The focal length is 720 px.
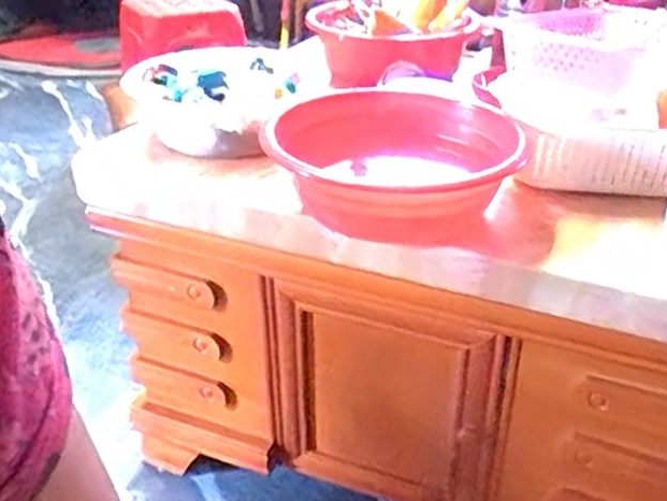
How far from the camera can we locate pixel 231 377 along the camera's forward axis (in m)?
1.103

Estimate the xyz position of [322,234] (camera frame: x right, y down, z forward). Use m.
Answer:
(-0.012, -0.018, 0.845)

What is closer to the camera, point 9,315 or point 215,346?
point 9,315

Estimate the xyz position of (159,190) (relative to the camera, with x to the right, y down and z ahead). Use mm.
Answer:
(-240, -82, 1008)

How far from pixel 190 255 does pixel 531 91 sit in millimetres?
525

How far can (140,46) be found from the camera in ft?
7.689

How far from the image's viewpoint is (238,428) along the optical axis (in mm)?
1145

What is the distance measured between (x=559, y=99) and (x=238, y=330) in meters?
0.552

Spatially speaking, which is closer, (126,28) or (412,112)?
(412,112)

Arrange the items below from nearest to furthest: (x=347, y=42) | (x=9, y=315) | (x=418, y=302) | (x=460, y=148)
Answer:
(x=9, y=315) < (x=418, y=302) < (x=460, y=148) < (x=347, y=42)

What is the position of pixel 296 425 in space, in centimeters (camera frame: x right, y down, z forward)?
(-5.5, 26.7, 110.2)

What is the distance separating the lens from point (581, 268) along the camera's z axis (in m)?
0.776

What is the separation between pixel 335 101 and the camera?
0.976 metres

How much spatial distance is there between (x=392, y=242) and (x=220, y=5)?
6.194 feet

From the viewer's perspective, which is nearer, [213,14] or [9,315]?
[9,315]

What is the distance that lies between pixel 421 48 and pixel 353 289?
500 millimetres

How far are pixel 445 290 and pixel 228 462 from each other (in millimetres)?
550

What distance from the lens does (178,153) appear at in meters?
1.031

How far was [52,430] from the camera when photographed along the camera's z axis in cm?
30.7

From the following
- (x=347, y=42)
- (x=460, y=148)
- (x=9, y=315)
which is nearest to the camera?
(x=9, y=315)

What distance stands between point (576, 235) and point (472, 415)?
0.283 meters

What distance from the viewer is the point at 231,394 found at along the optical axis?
111.8 centimetres

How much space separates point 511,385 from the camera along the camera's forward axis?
2.961 ft
